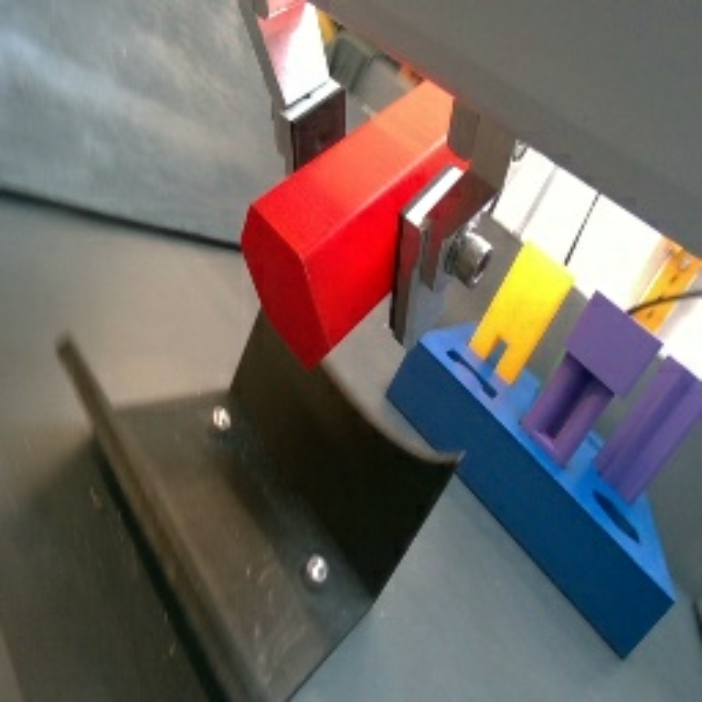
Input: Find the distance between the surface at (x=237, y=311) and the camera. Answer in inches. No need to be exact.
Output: It's roughly 13 in from the lens.
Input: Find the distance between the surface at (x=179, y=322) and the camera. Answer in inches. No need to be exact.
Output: It's roughly 11 in from the lens.
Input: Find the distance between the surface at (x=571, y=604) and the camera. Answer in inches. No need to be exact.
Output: It's roughly 12 in from the lens.
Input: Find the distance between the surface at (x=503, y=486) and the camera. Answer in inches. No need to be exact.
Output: It's roughly 13 in from the lens.
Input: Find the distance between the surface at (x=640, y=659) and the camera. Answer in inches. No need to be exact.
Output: It's roughly 12 in from the lens.
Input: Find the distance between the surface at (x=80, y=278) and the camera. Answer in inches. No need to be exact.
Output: It's roughly 10 in from the lens.
